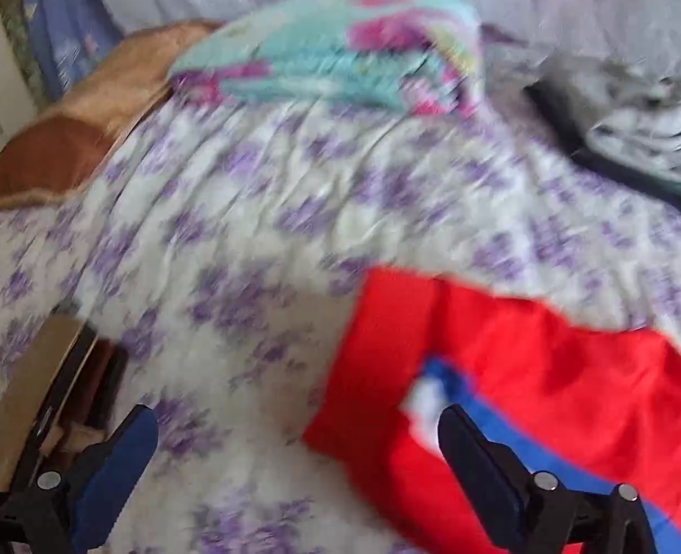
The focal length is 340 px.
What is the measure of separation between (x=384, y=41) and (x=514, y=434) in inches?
15.79

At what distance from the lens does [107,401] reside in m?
0.173

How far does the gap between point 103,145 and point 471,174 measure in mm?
469

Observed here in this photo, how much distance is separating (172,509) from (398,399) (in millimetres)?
135

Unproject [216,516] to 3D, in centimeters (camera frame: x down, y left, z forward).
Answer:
(12.3, 6.1, 13.6)

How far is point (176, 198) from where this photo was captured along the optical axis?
29.7 centimetres

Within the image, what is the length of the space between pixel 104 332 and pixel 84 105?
0.396 meters

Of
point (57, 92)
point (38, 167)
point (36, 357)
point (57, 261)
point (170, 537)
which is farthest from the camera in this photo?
point (57, 92)

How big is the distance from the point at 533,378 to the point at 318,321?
0.135 meters

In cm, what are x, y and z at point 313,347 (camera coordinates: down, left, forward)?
(4.3, 1.6, 20.2)

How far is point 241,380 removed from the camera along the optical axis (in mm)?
188

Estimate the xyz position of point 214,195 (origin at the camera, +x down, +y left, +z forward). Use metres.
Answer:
(-0.078, 0.115, 0.295)

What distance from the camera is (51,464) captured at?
0.126 meters

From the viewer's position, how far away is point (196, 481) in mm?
147

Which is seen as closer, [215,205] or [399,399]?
[399,399]

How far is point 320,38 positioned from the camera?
1.149ft

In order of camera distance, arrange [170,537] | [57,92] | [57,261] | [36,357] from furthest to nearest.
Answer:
1. [57,92]
2. [57,261]
3. [36,357]
4. [170,537]

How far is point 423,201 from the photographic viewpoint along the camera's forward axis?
0.897ft

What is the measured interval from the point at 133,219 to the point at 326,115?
24.8 cm

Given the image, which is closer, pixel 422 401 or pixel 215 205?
pixel 422 401

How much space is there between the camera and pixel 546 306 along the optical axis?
6.87 inches

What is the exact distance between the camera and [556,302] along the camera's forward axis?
0.223m

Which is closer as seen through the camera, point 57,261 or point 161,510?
point 161,510
